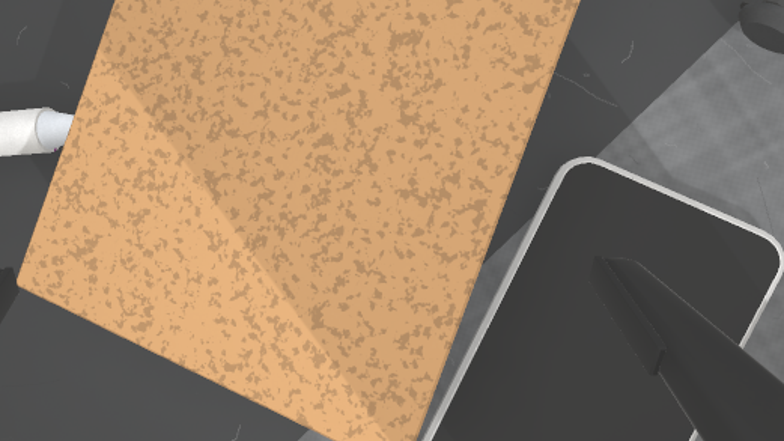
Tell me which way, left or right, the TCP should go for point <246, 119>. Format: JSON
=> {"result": "left"}
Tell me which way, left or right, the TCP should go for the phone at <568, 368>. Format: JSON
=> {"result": "right"}
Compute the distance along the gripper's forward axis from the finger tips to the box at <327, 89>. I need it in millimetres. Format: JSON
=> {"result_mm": 79}
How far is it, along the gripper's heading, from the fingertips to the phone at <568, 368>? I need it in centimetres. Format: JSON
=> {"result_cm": 5.7}
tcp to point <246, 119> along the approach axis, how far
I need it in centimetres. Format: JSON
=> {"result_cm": 8.0}
